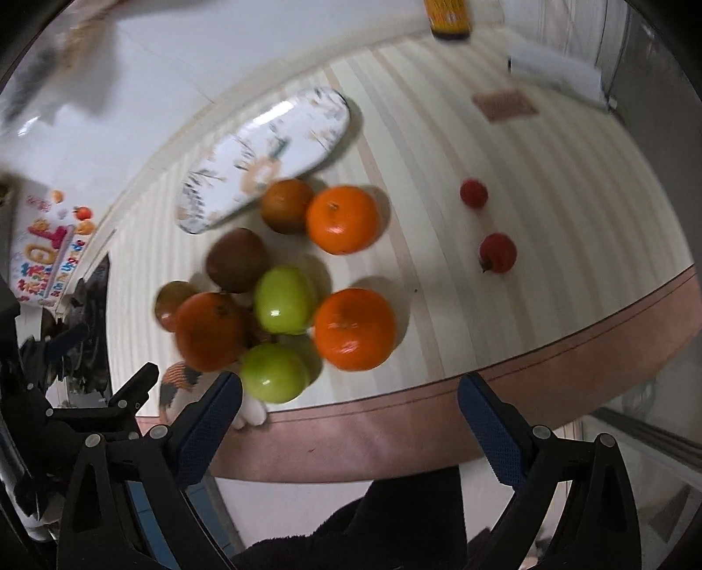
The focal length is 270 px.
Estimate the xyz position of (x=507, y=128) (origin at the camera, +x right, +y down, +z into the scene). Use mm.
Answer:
(171, -183, 213)

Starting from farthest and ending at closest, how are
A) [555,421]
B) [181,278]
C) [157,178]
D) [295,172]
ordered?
[157,178], [181,278], [295,172], [555,421]

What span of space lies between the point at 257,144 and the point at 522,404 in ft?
1.406

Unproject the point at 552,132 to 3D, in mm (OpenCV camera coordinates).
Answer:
(226, -184, 193)

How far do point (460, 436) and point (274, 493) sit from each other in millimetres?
1209

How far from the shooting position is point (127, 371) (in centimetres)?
37.1

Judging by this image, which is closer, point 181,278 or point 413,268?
point 413,268

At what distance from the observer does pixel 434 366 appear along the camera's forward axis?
20.7cm

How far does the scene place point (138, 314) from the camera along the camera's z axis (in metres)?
0.374

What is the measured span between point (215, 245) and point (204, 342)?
0.316 ft

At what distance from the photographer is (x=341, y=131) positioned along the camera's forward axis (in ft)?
0.830

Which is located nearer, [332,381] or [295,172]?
[332,381]

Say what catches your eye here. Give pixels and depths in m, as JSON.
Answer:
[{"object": "small brown card", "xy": [504, 105], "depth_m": 0.217}]

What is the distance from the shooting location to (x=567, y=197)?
0.602 feet

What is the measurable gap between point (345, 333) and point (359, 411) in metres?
0.083

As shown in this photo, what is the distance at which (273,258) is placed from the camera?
11.01 inches

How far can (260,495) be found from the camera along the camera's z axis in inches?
39.77

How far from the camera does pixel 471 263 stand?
0.211 metres
